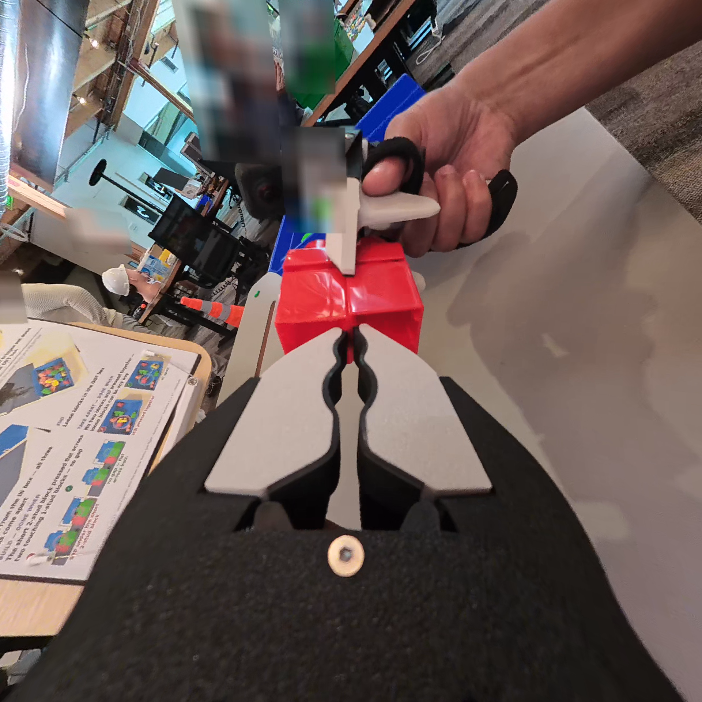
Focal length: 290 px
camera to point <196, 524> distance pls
It's 2.2 in away.
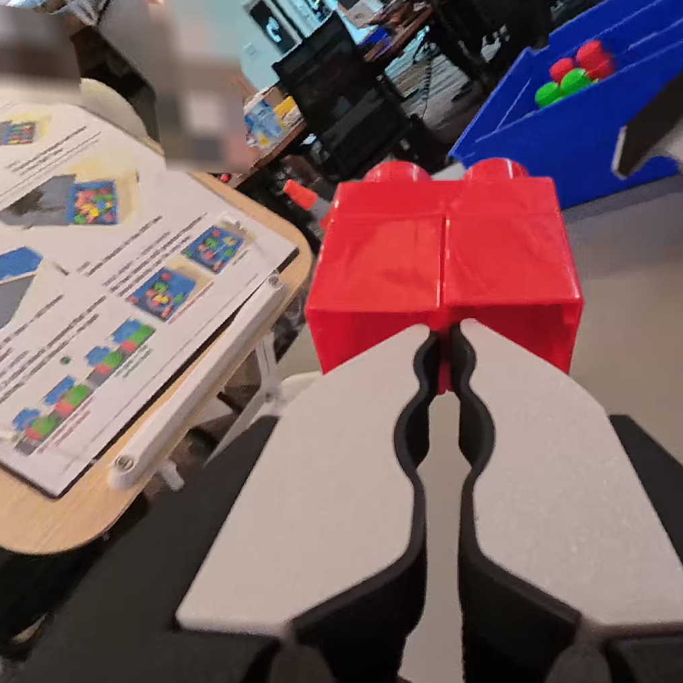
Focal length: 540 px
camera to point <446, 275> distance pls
It's 5.0 in away.
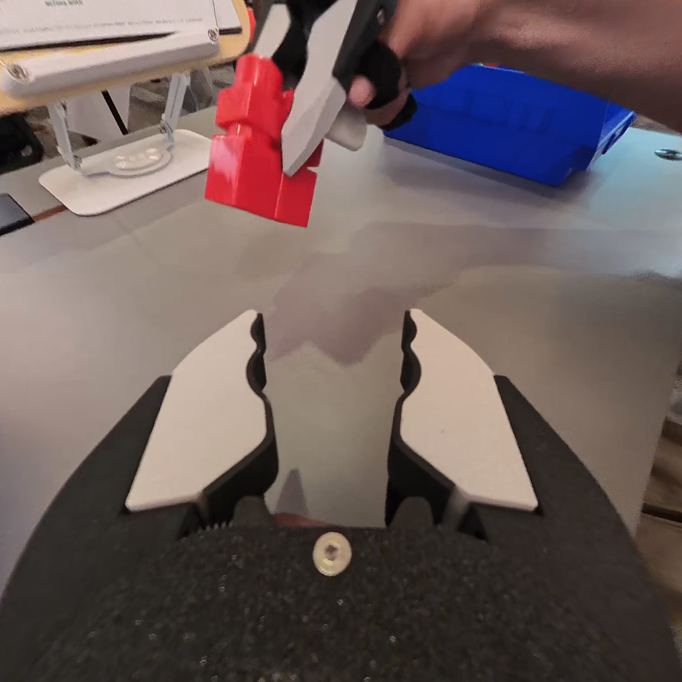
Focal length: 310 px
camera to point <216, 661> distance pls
It's 1.6 in away.
